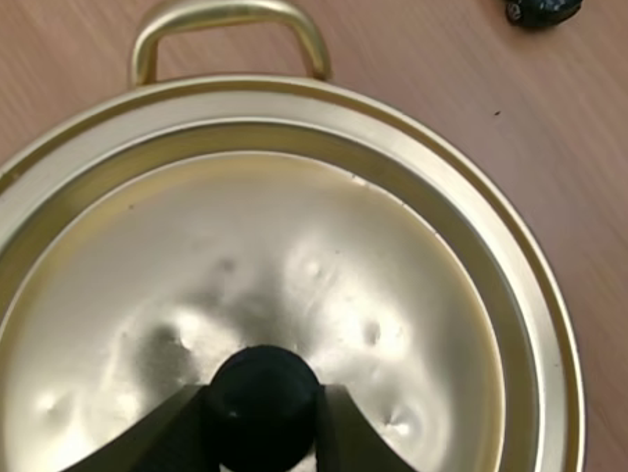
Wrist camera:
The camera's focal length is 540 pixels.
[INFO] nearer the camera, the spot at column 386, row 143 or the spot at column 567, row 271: the spot at column 386, row 143
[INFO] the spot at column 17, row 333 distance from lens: 138mm
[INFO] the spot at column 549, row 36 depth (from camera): 249mm
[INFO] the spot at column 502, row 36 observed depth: 247mm
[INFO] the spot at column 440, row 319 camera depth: 149mm
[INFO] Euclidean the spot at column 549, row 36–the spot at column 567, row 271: 108mm
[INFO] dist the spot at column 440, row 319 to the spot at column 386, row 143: 51mm
